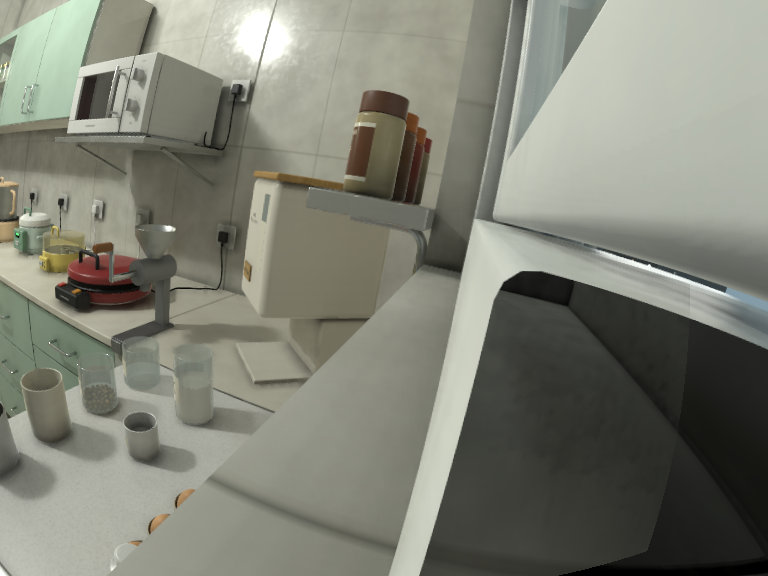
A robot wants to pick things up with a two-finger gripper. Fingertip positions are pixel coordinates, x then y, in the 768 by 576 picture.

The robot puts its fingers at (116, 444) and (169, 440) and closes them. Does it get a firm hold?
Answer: Yes

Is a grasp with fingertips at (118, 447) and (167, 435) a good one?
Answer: Yes

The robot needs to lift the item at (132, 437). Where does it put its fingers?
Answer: [[116, 447], [170, 441]]

